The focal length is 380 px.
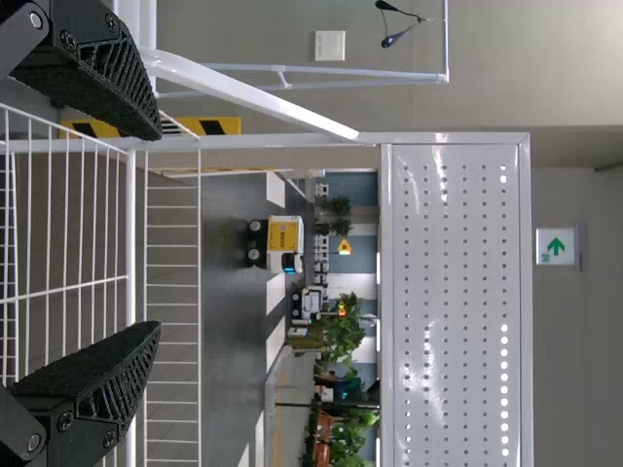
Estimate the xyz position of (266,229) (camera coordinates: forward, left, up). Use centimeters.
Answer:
(504.8, 58.6, 0.9)

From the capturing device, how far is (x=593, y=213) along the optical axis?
7.303 feet

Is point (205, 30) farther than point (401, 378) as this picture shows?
Yes

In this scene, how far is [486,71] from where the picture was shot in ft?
4.85

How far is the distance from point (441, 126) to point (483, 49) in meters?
0.35

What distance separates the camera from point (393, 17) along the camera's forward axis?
4.967ft

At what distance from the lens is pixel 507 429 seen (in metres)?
0.49

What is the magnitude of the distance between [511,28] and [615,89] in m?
0.45

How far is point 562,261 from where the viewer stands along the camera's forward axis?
2.34m

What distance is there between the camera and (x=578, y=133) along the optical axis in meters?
1.54

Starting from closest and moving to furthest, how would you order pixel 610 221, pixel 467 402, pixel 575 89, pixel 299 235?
pixel 467 402 → pixel 575 89 → pixel 610 221 → pixel 299 235

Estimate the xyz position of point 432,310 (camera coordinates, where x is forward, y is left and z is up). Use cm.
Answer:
(49.5, -15.8, -10.5)

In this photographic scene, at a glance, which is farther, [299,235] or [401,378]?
[299,235]

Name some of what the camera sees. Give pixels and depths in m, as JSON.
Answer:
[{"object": "perforated white panel", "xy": [458, 293], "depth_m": 0.494}]

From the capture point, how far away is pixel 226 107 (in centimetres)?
157.5

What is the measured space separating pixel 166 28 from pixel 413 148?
152.7 centimetres

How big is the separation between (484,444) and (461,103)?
4.302ft

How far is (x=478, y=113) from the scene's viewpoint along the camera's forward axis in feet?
4.85
